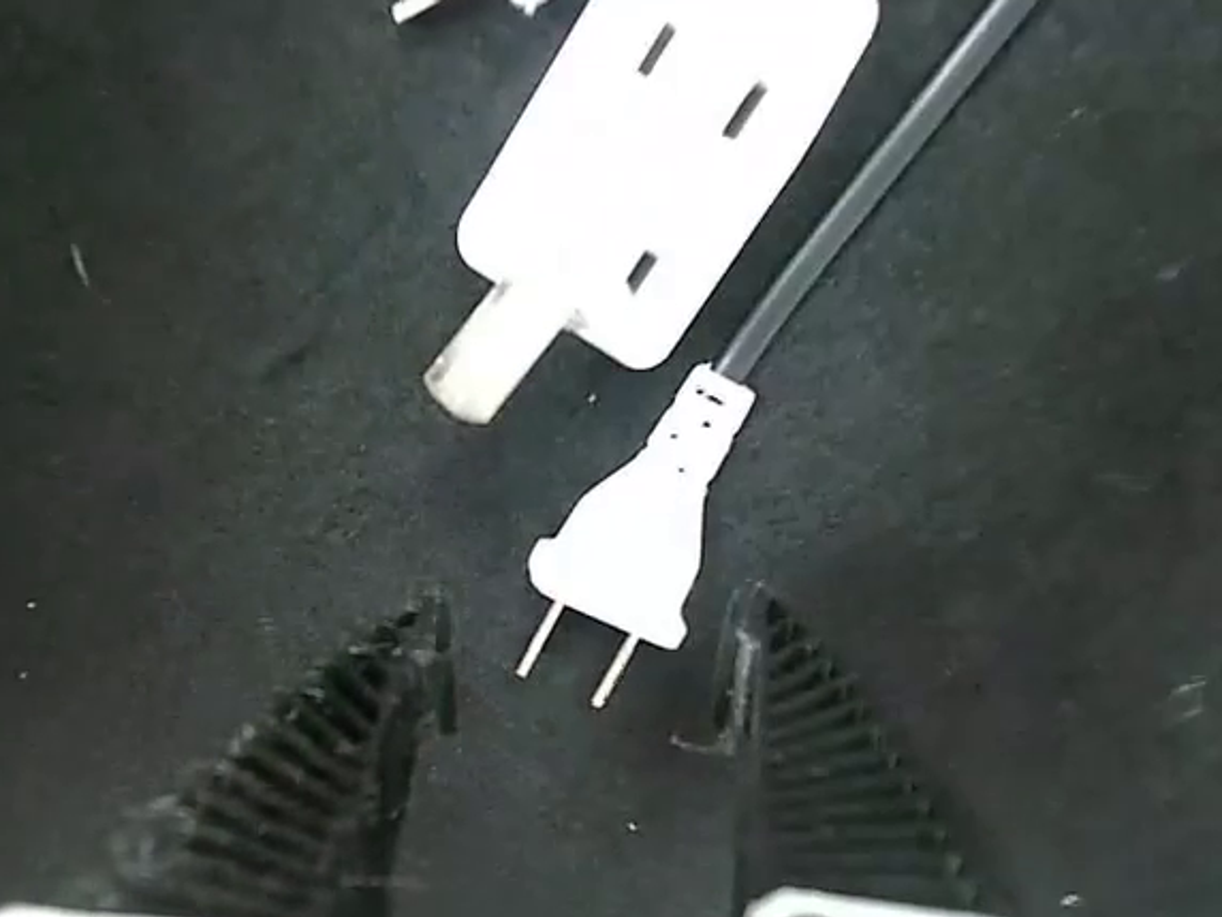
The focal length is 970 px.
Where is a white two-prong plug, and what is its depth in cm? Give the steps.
Location: (620, 565)
Opposite edges: (572, 513), (701, 551)
Size in the image = √((701 - 572)² + (551 - 513)²) = 134 px
Real size ≈ 2.0 cm
Distance from the camera = focal length · real size / size in the image = 970 · 2.0 / 134 = 14.5 cm
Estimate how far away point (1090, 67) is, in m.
0.124
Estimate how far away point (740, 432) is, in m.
0.140
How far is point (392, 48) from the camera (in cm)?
12.1
